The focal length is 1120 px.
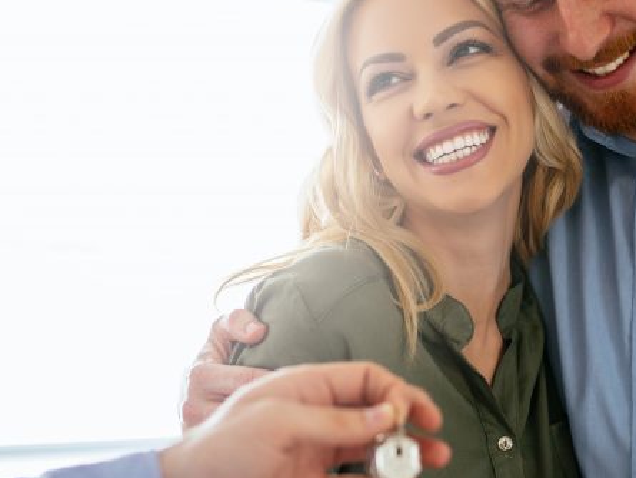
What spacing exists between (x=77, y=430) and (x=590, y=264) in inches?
133

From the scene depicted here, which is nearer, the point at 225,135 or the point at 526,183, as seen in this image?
the point at 526,183

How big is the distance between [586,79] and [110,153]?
10.9 ft

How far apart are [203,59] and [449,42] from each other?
10.8ft

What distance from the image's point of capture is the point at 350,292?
1543mm

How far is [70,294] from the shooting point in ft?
15.0

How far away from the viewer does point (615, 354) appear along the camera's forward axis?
1.50 meters

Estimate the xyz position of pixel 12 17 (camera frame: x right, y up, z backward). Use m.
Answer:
(-1.16, 0.85, -4.39)

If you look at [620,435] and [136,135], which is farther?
[136,135]

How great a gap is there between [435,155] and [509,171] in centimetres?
11

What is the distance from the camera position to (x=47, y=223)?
14.7ft

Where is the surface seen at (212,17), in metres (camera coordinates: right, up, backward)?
(-0.45, 0.95, -4.85)

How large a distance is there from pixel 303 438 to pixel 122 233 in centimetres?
371

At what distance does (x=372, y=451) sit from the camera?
3.51ft

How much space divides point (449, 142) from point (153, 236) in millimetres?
3257

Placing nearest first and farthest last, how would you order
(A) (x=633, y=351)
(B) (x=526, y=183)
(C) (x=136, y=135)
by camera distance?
(A) (x=633, y=351)
(B) (x=526, y=183)
(C) (x=136, y=135)

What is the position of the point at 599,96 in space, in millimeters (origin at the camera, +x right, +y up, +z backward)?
(389, 197, -1520)

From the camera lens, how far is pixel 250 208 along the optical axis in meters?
4.98

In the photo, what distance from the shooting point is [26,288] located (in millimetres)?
4465

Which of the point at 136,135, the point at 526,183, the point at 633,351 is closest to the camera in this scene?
the point at 633,351

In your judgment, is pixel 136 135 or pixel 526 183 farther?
pixel 136 135

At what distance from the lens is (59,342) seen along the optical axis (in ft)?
15.0

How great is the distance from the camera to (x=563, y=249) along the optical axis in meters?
1.63
